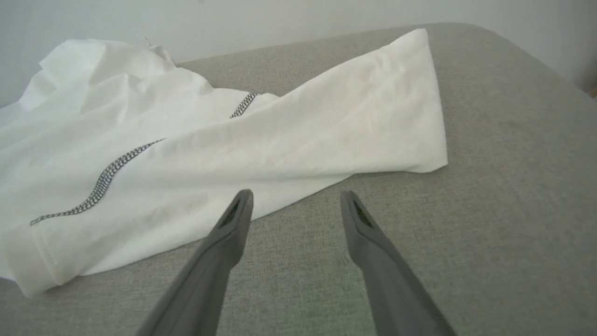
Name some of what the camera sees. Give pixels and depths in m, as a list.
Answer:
- sleeve [326, 130]: 0.168 m

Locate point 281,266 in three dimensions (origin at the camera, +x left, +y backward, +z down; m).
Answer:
(0.008, -0.134, 0.058)

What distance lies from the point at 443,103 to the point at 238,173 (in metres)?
0.19

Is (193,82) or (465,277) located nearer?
(465,277)

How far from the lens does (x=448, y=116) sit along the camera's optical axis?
0.20 m

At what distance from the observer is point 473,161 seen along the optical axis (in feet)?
0.54

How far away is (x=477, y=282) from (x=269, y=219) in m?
0.12

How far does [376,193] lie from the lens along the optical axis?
0.505ft

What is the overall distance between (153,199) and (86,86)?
161mm

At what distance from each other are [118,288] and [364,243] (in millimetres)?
153

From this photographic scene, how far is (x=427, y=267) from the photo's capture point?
0.409 feet

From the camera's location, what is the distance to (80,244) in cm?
14.5

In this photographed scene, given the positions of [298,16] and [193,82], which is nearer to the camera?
[193,82]

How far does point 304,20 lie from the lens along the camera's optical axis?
1.327 ft

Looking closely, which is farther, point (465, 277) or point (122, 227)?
point (122, 227)

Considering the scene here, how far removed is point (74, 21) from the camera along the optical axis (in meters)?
0.38

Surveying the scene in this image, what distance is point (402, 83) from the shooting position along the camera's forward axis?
188 mm

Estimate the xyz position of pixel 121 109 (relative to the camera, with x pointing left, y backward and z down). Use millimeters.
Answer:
(163, -210, -54)
